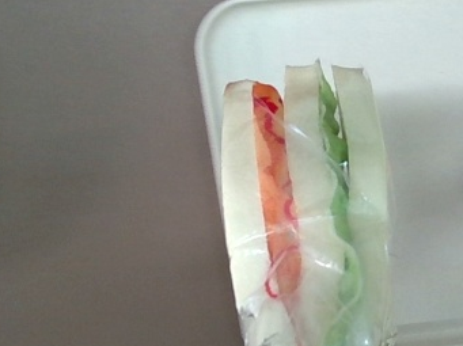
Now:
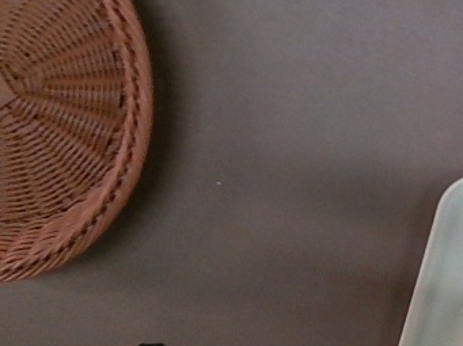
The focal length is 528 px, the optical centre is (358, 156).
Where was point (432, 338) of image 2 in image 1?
hidden
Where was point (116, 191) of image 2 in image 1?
out of view
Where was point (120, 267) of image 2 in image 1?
out of view
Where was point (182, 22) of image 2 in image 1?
out of view
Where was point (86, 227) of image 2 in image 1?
out of view
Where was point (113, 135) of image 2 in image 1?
out of view
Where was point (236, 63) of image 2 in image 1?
out of view
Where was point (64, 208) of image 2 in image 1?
out of view
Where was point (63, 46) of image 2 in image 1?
out of view
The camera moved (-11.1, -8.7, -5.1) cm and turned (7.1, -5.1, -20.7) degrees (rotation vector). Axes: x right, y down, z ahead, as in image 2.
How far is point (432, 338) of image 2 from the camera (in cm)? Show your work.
In image 1: hidden, so can't triangulate
Depth: about 41.9 cm
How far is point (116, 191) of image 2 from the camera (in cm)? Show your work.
In image 1: out of view, so can't triangulate
Depth: about 37.4 cm
